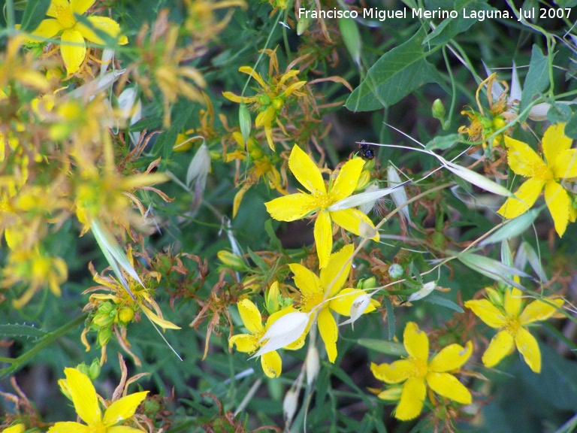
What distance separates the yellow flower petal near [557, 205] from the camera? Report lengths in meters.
Approx. 0.167 m.

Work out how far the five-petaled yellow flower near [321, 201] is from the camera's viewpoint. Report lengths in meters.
Approx. 0.172 m.

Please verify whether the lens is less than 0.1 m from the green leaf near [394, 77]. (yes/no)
No.

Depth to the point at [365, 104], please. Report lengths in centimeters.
Approx. 17.9 cm.

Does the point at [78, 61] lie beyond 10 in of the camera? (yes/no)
No.

